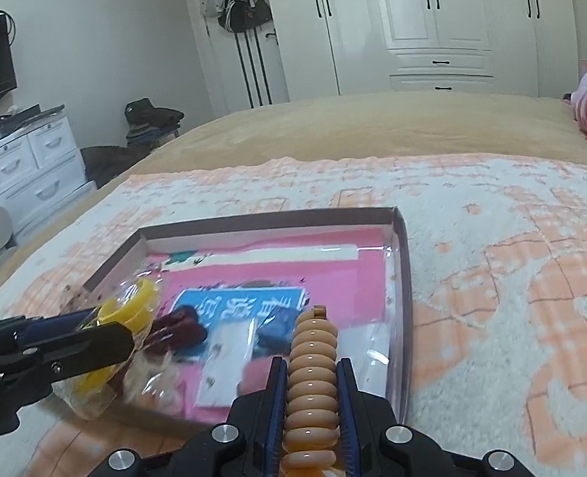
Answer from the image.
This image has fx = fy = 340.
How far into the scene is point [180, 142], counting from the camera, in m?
1.168 m.
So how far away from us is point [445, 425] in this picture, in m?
0.152 m.
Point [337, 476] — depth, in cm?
8.0 cm.
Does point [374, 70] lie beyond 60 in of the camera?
Yep.
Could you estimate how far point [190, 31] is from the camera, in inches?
112.4 in.
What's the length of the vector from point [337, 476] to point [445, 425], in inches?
4.2 in.
